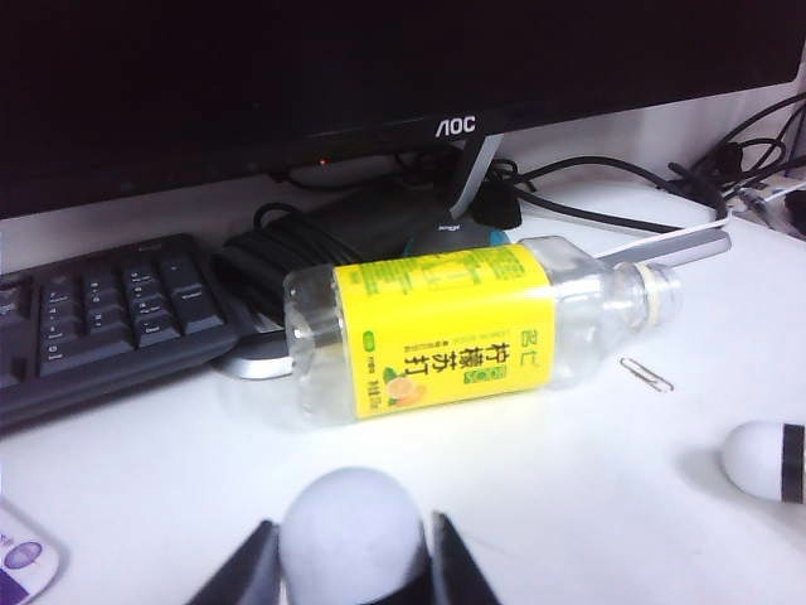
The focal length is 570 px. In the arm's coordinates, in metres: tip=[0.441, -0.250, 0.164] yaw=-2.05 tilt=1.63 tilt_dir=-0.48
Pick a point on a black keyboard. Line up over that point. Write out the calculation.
Black keyboard: pixel (96, 324)
Going straight down, the gripper lands at: (358, 544)
Gap right in the picture ≈ -0.139 m
Gap up in the picture ≈ 0.162 m
Picture right, in the arm's axes = (cos(yaw), sin(yaw)) = (cos(-2.05), sin(-2.05)) = (-0.461, -0.887)
Picture up, in the arm's axes = (-sin(yaw), cos(yaw)) = (0.887, -0.461)
Move = gap right × picture right + gap up × picture up = -0.139 × (-0.461, -0.887) + 0.162 × (0.887, -0.461) = (0.208, 0.049) m
New position = tip + move = (0.441, -0.250) + (0.208, 0.049) = (0.649, -0.201) m
Length of the move = √(0.208² + 0.049²) = 0.214 m
Lined up to begin with (within 0.02 m)? 0.214 ≥ 0.02, so no
